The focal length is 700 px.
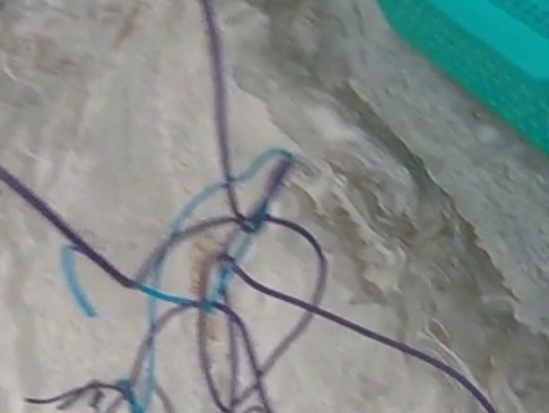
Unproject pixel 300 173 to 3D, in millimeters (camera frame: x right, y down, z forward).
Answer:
(13, -18, 383)

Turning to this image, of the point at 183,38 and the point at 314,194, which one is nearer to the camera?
the point at 314,194

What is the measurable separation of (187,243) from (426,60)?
171mm

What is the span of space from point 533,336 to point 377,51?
19.5 cm

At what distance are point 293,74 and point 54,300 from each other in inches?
7.60

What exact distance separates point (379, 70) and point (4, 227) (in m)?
0.24

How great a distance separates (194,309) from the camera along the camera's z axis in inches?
13.64

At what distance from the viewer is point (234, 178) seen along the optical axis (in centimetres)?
39.1

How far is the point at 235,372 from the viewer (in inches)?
12.67

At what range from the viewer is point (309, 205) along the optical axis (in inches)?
14.51

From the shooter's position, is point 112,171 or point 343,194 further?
point 112,171

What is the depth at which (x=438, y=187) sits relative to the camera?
1.173ft

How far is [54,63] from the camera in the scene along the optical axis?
0.49m

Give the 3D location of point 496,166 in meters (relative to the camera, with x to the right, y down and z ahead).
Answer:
(0.108, -0.020, 0.358)

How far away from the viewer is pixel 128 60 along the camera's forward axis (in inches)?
18.67

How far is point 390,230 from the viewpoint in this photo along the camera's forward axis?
349 mm

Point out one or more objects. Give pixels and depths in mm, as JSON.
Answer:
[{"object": "counter", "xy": [38, 35], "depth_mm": 519}]
